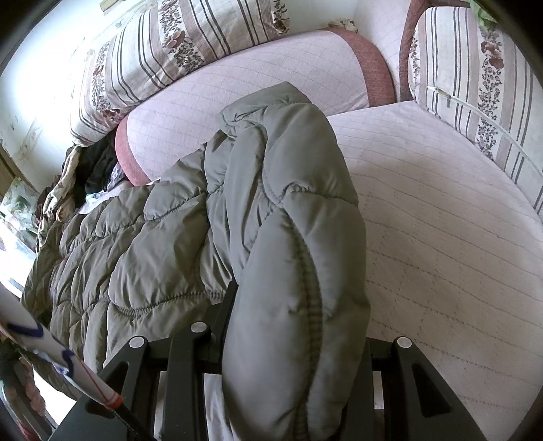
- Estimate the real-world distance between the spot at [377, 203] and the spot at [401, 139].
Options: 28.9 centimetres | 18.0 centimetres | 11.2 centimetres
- 18.0 centimetres
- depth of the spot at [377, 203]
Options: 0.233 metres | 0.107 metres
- 0.233 metres
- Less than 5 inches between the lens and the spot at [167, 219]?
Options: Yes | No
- No
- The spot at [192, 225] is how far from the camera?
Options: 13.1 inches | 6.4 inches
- 6.4 inches
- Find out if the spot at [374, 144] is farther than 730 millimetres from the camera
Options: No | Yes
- No
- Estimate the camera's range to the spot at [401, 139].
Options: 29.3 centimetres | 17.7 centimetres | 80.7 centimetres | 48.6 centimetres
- 29.3 centimetres
